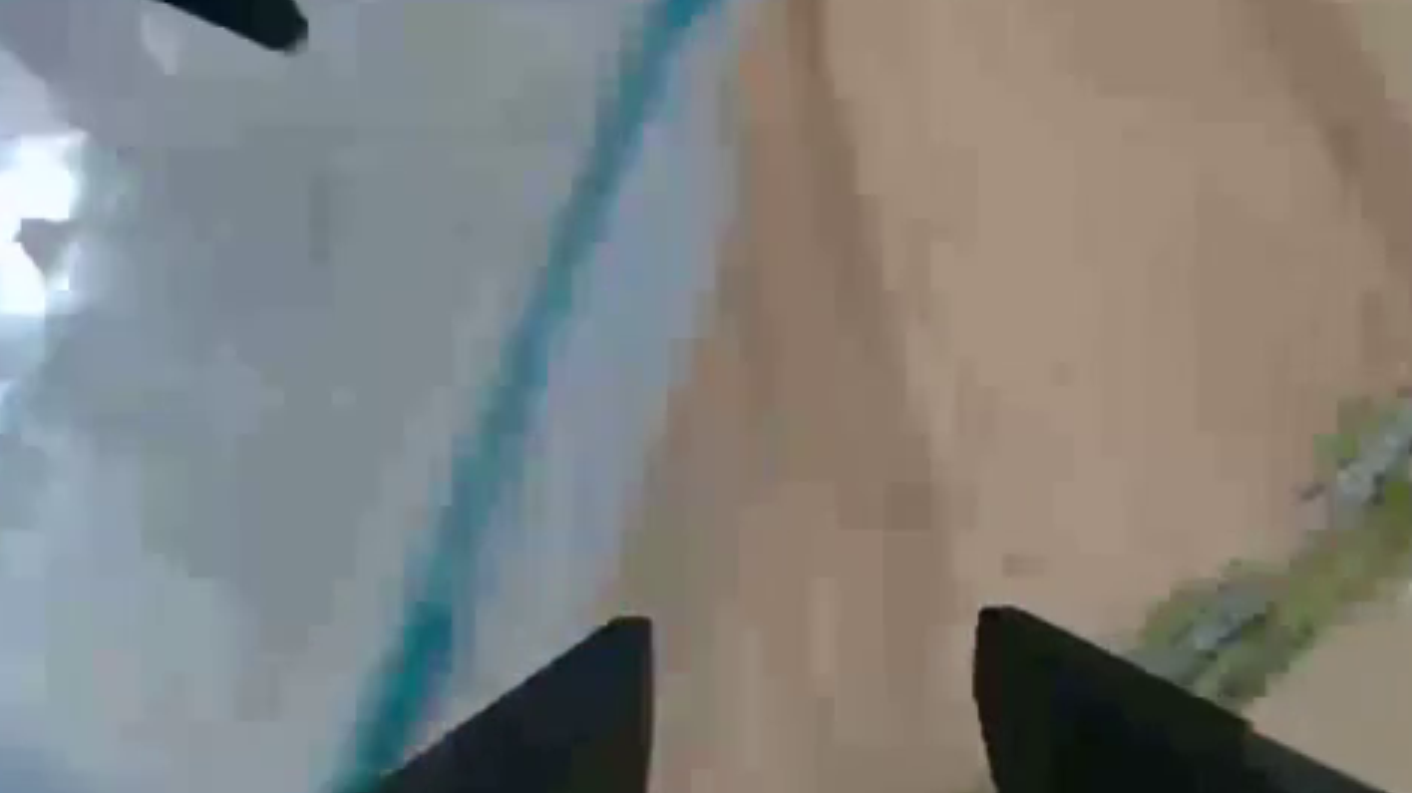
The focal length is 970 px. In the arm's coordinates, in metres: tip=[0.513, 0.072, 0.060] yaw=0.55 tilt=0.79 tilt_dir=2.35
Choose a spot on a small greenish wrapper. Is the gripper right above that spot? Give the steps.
Small greenish wrapper: pixel (1308, 558)
Spot straight below the gripper: (887, 748)
Offset right in the image ≈ 0.074 m
Offset up in the image ≈ 0.029 m
Image right, in the arm's axes = (cos(yaw), sin(yaw)) = (cos(0.55), sin(0.55)) = (0.853, 0.523)
Image up, in the arm's axes = (-sin(yaw), cos(yaw)) = (-0.523, 0.853)
Move = offset right · image right + offset up · image up = 0.074 · (0.853, 0.523) + 0.029 · (-0.523, 0.853) = (0.048, 0.063) m
Target = tip + move = (0.513, 0.072) + (0.048, 0.063) = (0.561, 0.135) m
Length of the move = √(0.048² + 0.063²) = 0.079 m
Lined up (within 0.02 m)? 0.079 ≥ 0.02, so no
